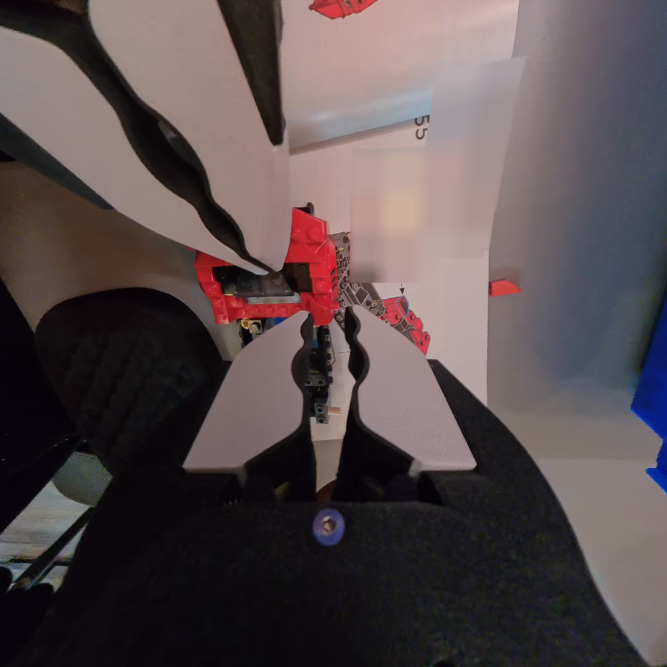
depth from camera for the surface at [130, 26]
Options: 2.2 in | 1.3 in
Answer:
2.2 in
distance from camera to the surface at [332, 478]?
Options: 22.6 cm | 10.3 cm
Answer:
22.6 cm
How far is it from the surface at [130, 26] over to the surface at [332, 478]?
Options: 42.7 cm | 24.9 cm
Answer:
24.9 cm
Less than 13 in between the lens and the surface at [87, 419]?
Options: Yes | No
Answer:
Yes
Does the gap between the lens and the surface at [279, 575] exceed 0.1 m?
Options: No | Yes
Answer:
No
